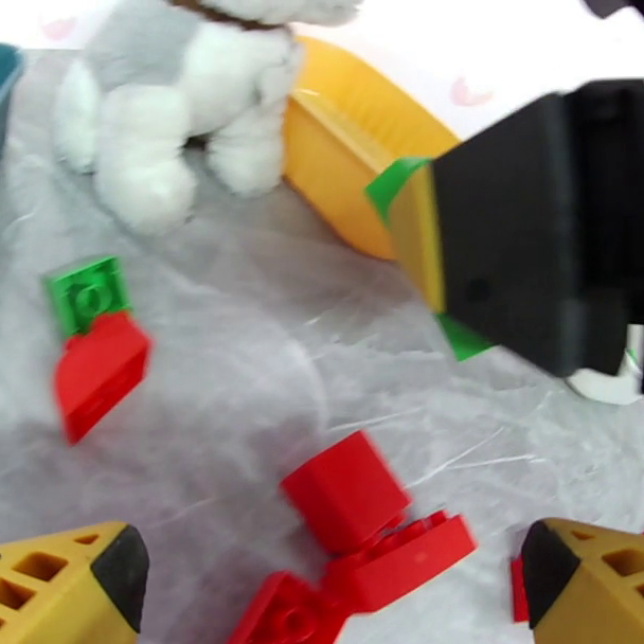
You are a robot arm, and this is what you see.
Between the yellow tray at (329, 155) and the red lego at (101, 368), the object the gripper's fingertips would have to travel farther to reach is the yellow tray.
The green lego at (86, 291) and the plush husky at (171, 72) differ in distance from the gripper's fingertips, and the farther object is the plush husky.
